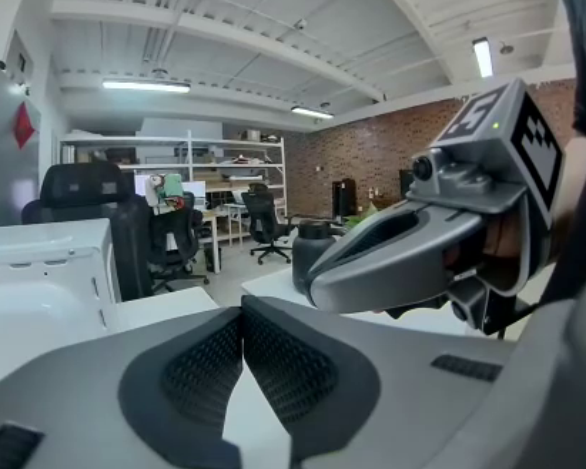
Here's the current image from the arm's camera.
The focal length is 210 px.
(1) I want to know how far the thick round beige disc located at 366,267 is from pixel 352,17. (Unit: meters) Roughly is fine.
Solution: not in view
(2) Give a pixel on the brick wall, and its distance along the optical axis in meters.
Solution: 395,137, 4.2 meters
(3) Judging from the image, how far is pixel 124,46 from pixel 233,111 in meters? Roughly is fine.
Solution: 2.4 meters
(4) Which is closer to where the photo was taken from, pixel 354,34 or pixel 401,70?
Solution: pixel 354,34
